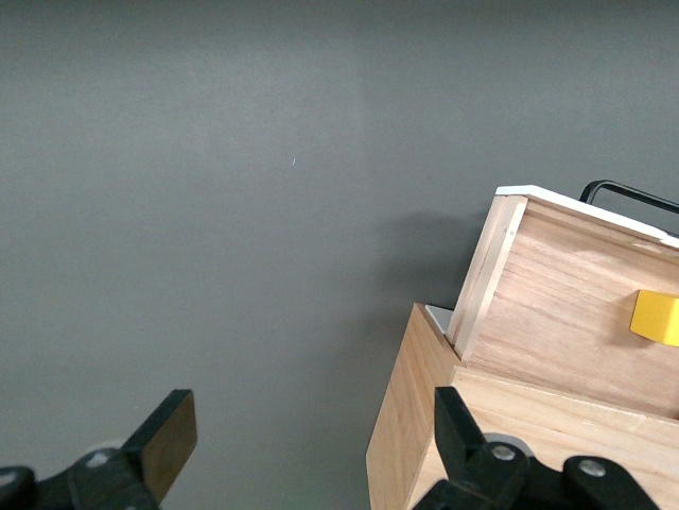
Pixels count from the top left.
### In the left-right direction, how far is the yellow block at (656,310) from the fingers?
right by 35.0 centimeters

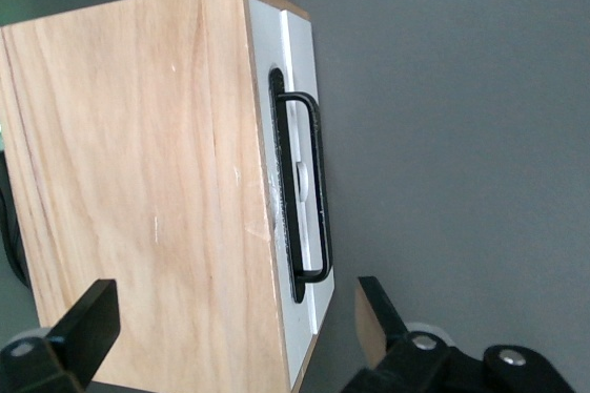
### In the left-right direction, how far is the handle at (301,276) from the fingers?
right by 4.2 centimeters

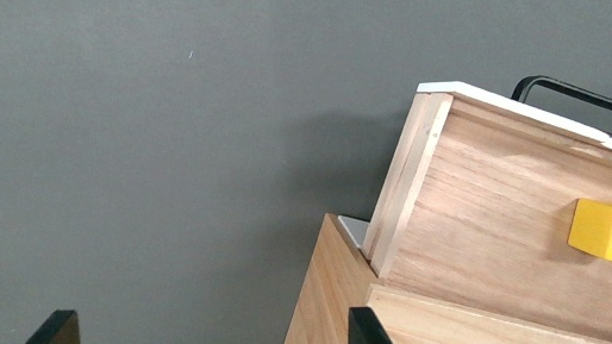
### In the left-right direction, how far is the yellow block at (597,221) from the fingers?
right by 35.0 centimeters

